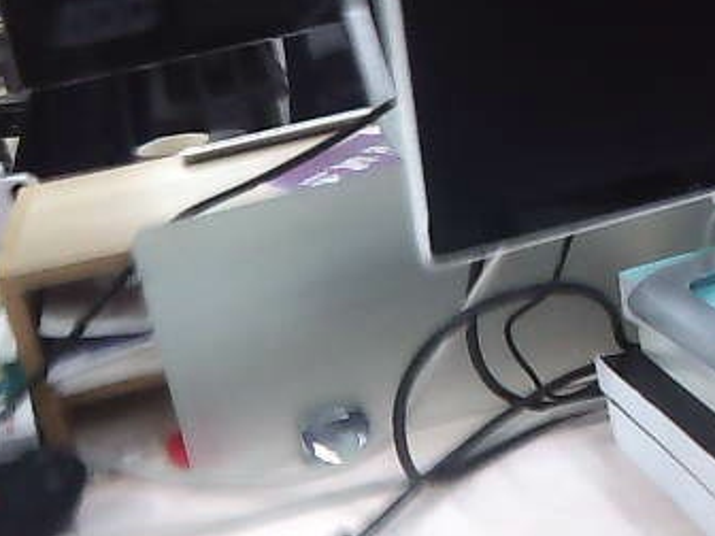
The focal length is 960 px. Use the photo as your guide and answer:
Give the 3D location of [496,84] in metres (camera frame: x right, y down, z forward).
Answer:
(0.048, -0.063, 0.342)

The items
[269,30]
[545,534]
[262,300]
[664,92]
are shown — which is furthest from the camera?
[269,30]

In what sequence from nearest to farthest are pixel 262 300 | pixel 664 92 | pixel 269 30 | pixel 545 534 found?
1. pixel 664 92
2. pixel 545 534
3. pixel 262 300
4. pixel 269 30

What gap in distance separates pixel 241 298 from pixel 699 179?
244 millimetres

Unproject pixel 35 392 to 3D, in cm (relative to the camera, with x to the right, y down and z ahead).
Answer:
(-19.6, 7.6, 57.2)

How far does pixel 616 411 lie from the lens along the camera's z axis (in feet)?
1.713

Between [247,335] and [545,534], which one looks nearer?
[545,534]

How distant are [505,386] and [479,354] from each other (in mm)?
31

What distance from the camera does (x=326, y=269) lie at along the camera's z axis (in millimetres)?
526

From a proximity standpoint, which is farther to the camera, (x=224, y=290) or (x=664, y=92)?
(x=224, y=290)

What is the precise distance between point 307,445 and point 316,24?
11.21 inches

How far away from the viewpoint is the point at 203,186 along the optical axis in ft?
2.144

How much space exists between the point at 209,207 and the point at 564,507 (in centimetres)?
26.0

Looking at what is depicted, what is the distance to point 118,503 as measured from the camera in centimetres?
55.3

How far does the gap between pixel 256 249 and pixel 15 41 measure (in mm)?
231

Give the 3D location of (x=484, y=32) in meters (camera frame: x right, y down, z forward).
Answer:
(0.042, -0.079, 0.335)

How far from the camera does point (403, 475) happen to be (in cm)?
53.9

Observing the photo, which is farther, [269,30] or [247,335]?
[269,30]

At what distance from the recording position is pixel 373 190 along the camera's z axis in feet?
1.685

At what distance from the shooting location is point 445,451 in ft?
1.807

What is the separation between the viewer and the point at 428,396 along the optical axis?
569 millimetres

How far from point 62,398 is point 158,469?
75 mm

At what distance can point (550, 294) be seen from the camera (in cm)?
52.8
